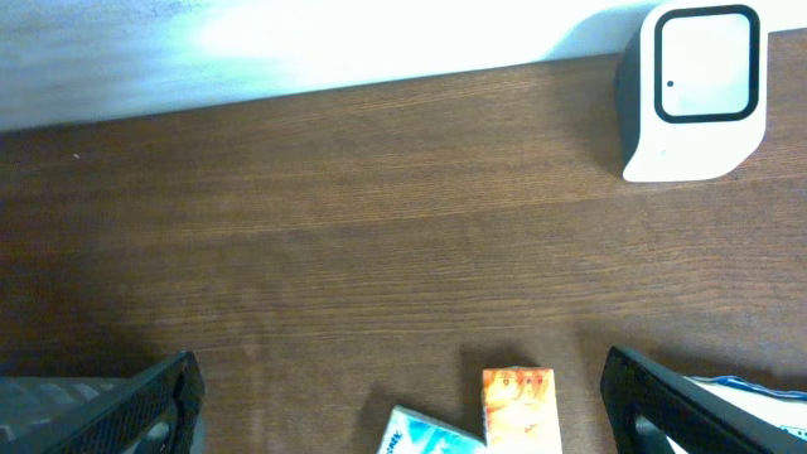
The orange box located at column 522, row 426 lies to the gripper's right.
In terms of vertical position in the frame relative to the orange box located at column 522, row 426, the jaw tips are further up.
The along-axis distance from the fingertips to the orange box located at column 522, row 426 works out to 134 mm.
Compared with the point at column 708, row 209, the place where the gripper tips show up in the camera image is lower.
